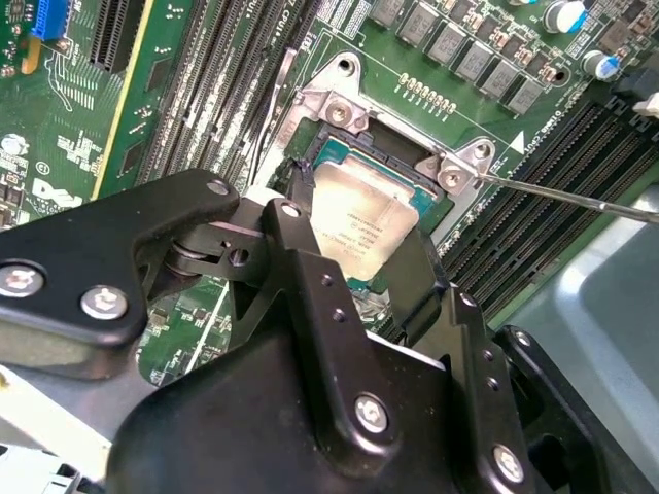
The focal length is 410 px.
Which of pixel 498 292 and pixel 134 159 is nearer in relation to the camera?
pixel 134 159

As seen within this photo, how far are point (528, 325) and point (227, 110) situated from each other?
151 millimetres

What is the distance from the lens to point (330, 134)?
0.140 meters

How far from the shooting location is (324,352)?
6.8cm

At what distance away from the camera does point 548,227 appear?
0.521ft

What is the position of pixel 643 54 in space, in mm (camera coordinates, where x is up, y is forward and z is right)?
(60, 127, 99)

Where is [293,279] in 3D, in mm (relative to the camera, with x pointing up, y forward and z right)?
(-7, 83, -7)

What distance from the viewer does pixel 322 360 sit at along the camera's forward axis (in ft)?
0.219

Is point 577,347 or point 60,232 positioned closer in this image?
point 60,232

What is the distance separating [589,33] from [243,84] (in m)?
0.110

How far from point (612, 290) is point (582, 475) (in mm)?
91

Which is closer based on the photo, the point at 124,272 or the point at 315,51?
the point at 124,272

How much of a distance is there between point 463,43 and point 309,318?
0.335ft

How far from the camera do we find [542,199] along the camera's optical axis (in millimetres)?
151

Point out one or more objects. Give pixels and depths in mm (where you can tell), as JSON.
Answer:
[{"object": "cpu", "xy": [360, 221], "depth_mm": 150}, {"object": "motherboard socket", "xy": [370, 146], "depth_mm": 144}, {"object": "thin socket lever", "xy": [577, 199]}]

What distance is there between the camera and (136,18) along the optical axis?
124mm

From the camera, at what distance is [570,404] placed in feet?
0.318

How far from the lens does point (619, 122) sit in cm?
13.6
